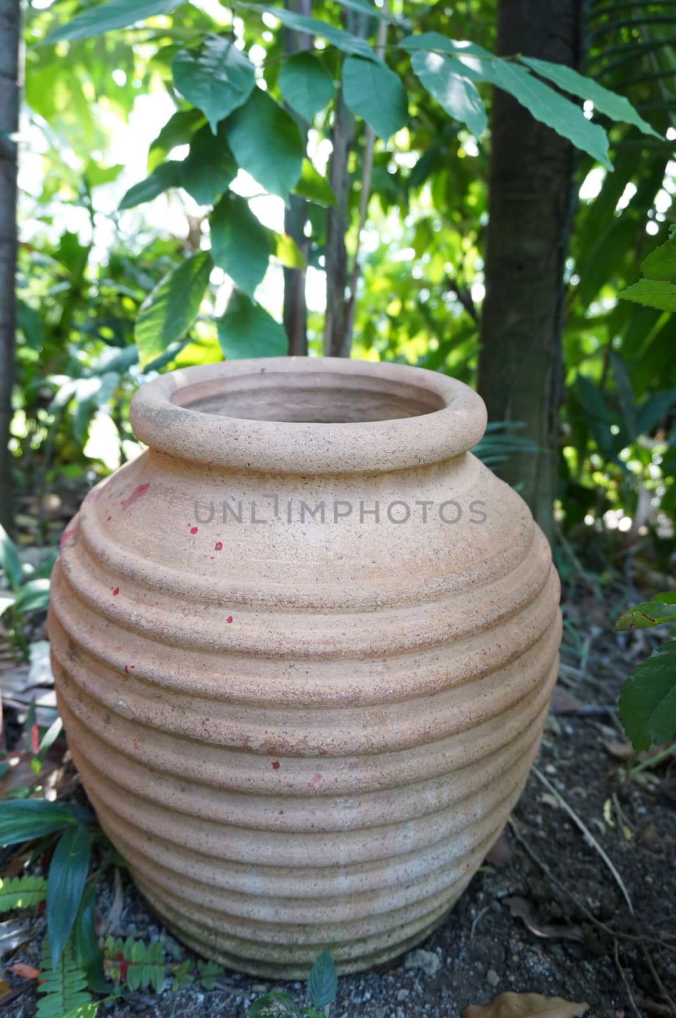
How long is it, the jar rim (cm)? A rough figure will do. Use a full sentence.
The span of the jar rim along its longest direction is 27 centimeters.
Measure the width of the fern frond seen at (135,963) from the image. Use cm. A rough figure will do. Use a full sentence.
The width across the fern frond seen at (135,963) works out to 4 centimeters.
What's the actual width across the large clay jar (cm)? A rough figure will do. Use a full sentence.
In reality, the large clay jar is 46 centimeters wide.
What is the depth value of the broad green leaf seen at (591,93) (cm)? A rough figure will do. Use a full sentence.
From the lens, the broad green leaf seen at (591,93) is about 103 centimeters away.
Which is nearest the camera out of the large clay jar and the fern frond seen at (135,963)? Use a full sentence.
Looking at the large clay jar and the fern frond seen at (135,963), the camera sits closer to the large clay jar.
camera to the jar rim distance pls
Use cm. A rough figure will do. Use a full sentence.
Looking through the camera, the jar rim is about 83 centimeters away.
